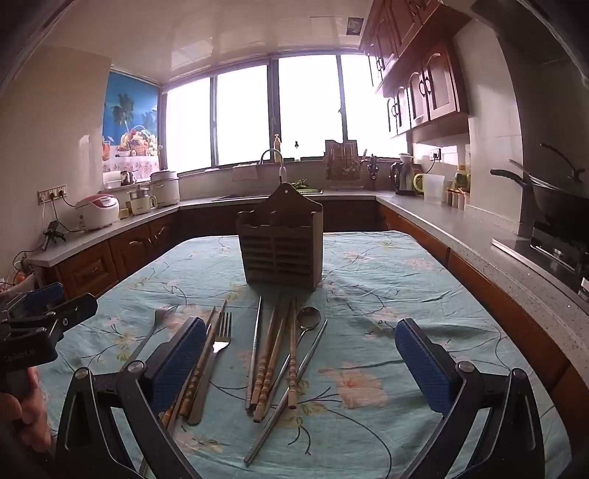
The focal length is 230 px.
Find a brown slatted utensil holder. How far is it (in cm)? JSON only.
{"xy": [281, 235], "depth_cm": 36.2}
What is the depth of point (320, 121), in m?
1.770
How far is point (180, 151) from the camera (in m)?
1.959
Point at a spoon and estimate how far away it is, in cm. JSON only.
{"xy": [309, 316], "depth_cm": 30.0}
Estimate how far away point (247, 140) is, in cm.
189.8
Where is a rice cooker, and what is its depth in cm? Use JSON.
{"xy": [164, 186], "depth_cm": 146.5}
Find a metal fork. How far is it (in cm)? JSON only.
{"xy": [224, 335], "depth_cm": 26.8}
